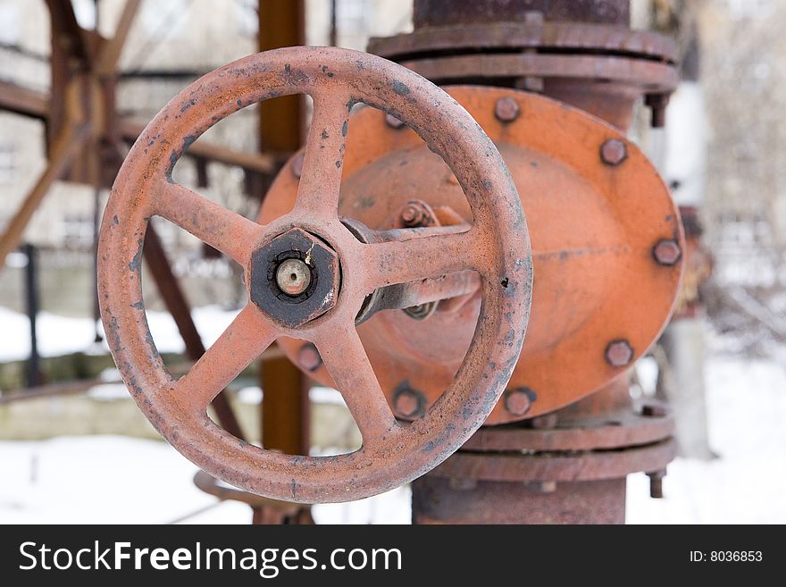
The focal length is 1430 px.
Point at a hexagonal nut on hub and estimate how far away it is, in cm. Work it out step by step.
Position in the image: (295, 278)
Edge pixels: (283, 324), (305, 231)
Apparent size = sqrt((305 - 283)^2 + (324 - 231)^2) = 96 px
True size: about 6.5 cm
Distance from the camera = focal length * true size / apparent size = 1430 * 6.5 / 96 = 96.8 cm
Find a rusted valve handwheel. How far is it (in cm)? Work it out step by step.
Position in the image: (327, 280)
Edge pixels: (291, 51), (341, 498)
Apparent size = sqrt((341 - 291)^2 + (498 - 51)^2) = 450 px
True size: about 31.6 cm
Distance from the camera = focal length * true size / apparent size = 1430 * 31.6 / 450 = 100.4 cm
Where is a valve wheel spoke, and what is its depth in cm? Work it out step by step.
Position in the image: (324, 155)
Edge pixels: (314, 216), (336, 89)
Apparent size = sqrt((336 - 314)^2 + (216 - 89)^2) = 129 px
True size: about 9.2 cm
Distance from the camera = focal length * true size / apparent size = 1430 * 9.2 / 129 = 102.0 cm
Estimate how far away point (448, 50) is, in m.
1.335
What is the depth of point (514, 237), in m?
0.986
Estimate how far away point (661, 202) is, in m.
1.295
